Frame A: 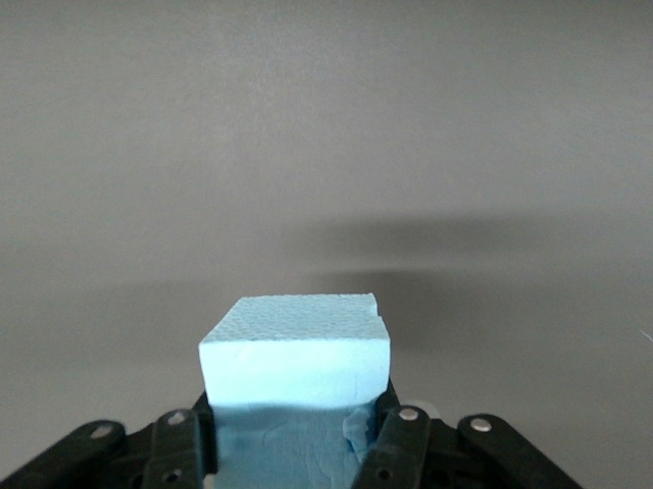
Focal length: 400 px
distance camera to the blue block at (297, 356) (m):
0.114
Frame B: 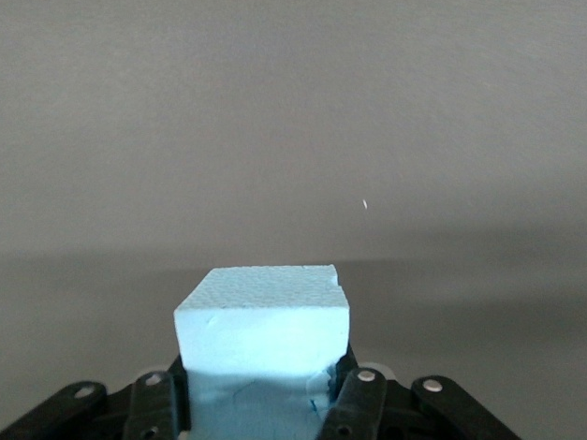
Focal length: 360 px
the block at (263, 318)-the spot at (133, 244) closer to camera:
block at (263, 318)
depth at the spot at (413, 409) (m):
0.107
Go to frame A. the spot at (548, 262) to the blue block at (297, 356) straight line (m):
0.276
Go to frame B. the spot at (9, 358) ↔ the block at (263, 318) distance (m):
0.271
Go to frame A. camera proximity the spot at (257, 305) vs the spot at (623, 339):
spot at (257, 305)
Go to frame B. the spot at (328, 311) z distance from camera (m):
0.114
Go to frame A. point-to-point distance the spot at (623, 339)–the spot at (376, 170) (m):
0.254
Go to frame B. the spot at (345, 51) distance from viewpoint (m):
0.232
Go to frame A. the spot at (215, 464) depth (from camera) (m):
0.121
